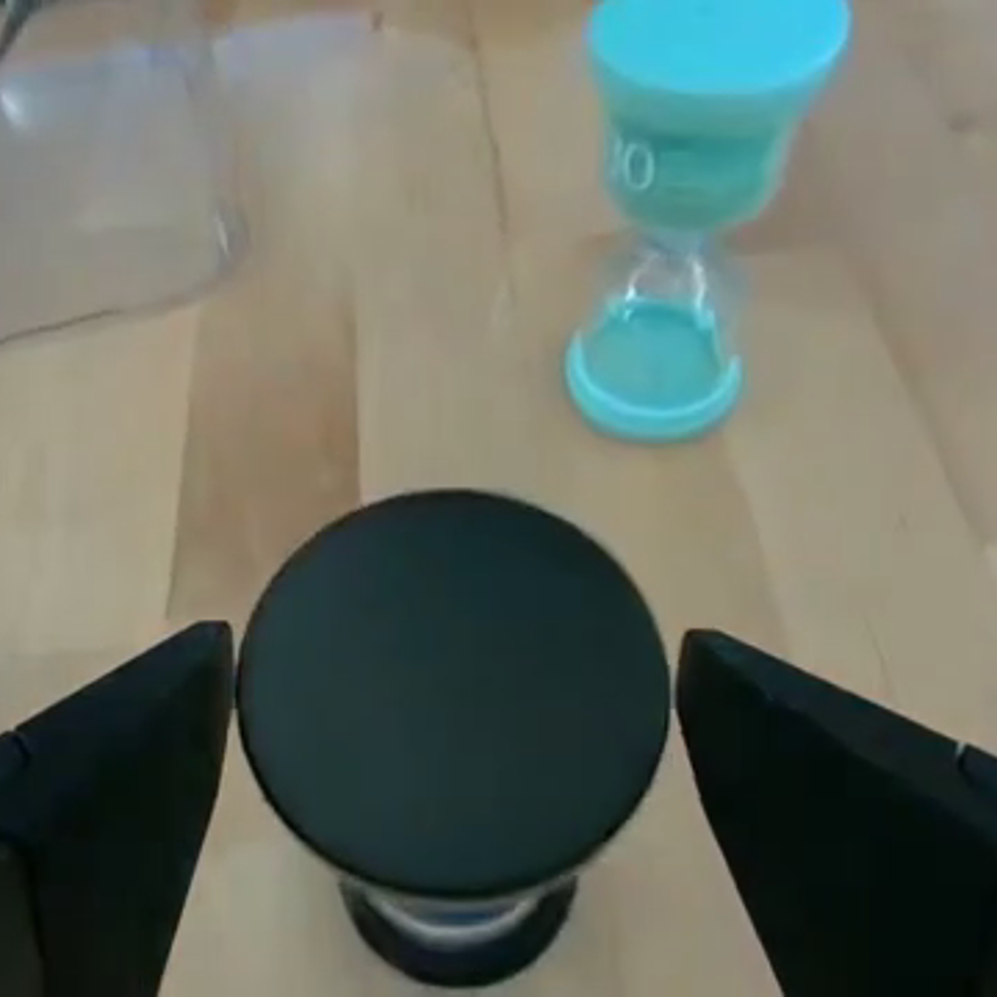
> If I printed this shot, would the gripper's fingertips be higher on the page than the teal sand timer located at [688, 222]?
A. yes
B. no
B.
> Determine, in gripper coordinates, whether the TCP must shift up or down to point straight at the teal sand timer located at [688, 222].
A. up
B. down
A.
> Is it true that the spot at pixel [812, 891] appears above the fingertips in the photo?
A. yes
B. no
B.
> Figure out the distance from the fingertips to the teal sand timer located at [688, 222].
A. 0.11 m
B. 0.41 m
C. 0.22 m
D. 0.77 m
A.
